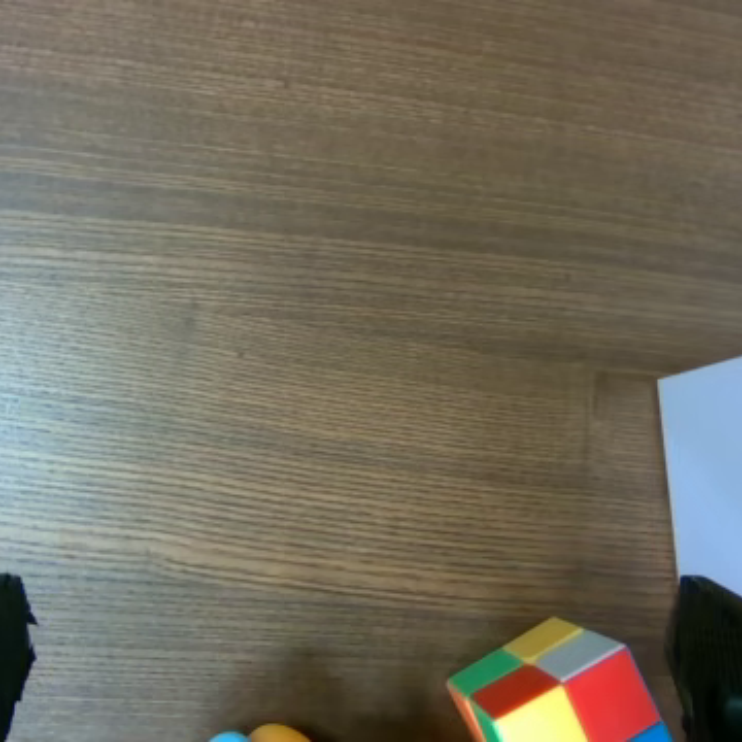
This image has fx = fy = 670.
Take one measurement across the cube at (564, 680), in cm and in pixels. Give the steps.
Physical size: about 6.6 cm
Edge pixels: (450, 680), (642, 680)
Apparent size = 642 - 450 = 192 px
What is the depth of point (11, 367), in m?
0.246
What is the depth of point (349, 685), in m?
0.242
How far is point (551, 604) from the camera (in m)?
0.257
